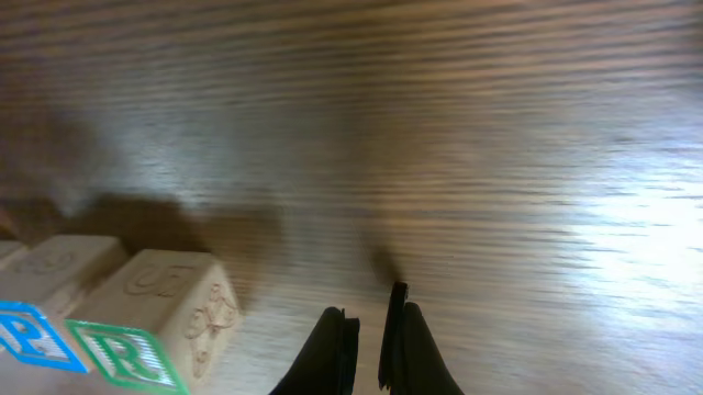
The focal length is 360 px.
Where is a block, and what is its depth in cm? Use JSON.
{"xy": [155, 325], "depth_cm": 9.1}
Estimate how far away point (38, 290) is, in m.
0.100
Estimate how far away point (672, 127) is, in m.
0.066
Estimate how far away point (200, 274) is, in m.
0.106
